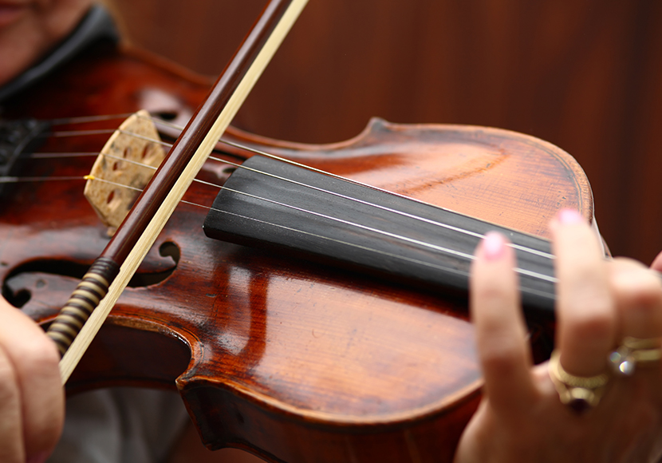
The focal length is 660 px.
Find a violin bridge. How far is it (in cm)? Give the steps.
Location: (124, 169)
Endpoints: (100, 219), (148, 113)
Size in pixels = sqrt((148 - 100)**2 + (219 - 113)**2) = 116 px
Actual size ~ 4.4 cm
Depth = focal length * actual size / size in pixels = 660 * 4.4 / 116 = 25.0 cm
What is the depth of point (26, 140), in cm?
29.2
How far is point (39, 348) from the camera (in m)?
0.171
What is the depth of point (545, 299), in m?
0.182
